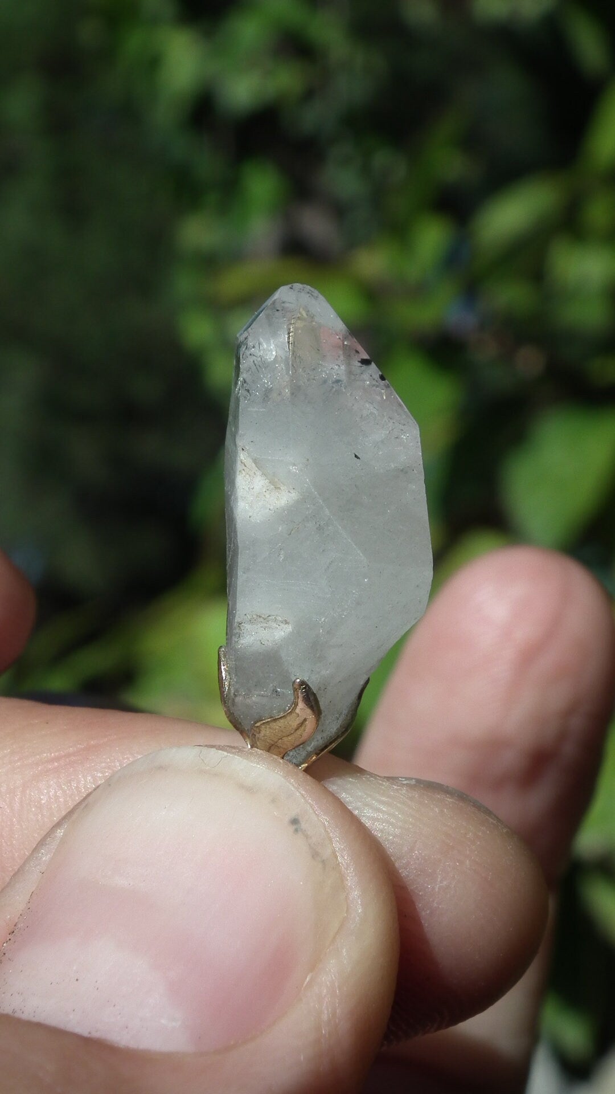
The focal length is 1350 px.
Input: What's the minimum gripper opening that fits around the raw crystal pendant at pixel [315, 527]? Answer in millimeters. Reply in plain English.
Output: In reality, the raw crystal pendant at pixel [315, 527] is 14 mm wide.
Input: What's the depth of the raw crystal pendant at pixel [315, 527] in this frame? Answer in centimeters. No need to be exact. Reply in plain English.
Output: In camera coordinates, the raw crystal pendant at pixel [315, 527] has a depth of 9 cm.
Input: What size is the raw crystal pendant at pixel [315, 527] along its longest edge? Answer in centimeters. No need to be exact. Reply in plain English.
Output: The length of the raw crystal pendant at pixel [315, 527] is about 3 cm.
